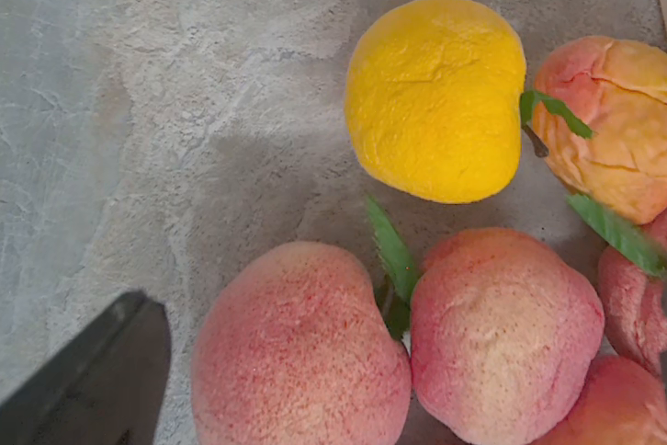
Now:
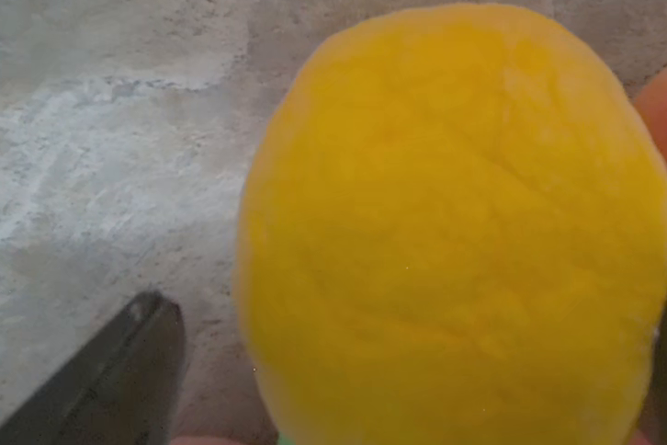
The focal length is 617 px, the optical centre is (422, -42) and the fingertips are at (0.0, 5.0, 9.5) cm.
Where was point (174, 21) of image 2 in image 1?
[314, 22]
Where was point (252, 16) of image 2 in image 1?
[352, 22]
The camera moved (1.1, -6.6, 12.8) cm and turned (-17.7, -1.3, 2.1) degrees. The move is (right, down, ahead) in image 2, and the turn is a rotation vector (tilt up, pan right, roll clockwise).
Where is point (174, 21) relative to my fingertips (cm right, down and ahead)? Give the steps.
In image 1: (314, 22)
Lens distortion: small
Without the rotation = (314, 22) rotated by (17.7, 1.3, -2.1) degrees = (326, -167)
Parallax in y = -167 - 21 = -188 px
Pixels from centre = -167 - (-42) = -125 px
Depth = (focal length * move down - pixels from centre * move ahead) / parallax = (617 * (-6.6) - (-125) * 12.8) / (-188) = (-4072.2 - (-1600)) / (-188) = -2472.2 / (-188) = 13.1 cm
Right of the camera = (x - centre x) * depth / focal length = (174 - 422) * 13.1 / 617 = -5.3 cm
Down from the camera = (y - centre y) * depth / focal length = (21 - (-42)) * 13.1 / 617 = 1.3 cm
From the fingertips = (right, down, depth) - fingertips = (-5.3, 1.3, 13.1) - (0.0, 5.0, 9.5) = (-5.3, -3.7, 3.6) cm
Between the fingers? no
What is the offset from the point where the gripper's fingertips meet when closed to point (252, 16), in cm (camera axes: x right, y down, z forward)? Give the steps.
In image 1: (352, 22)
Lens distortion: small
Without the rotation = (352, 22) rotated by (17.7, 1.3, -2.1) degrees = (364, -168)
Parallax in y = -168 - 16 = -184 px
Pixels from centre = -168 - (-42) = -126 px
Depth = (focal length * move down - pixels from centre * move ahead) / parallax = (617 * (-6.6) - (-126) * 12.8) / (-184) = (-4072.2 - (-1612.8)) / (-184) = -2459.4 / (-184) = 13.4 cm
Right of the camera = (x - centre x) * depth / focal length = (252 - 422) * 13.4 / 617 = -3.7 cm
Down from the camera = (y - centre y) * depth / focal length = (16 - (-42)) * 13.4 / 617 = 1.3 cm
From the fingertips = (right, down, depth) - fingertips = (-3.7, 1.3, 13.4) - (0.0, 5.0, 9.5) = (-3.7, -3.7, 3.9) cm
Between the fingers? no
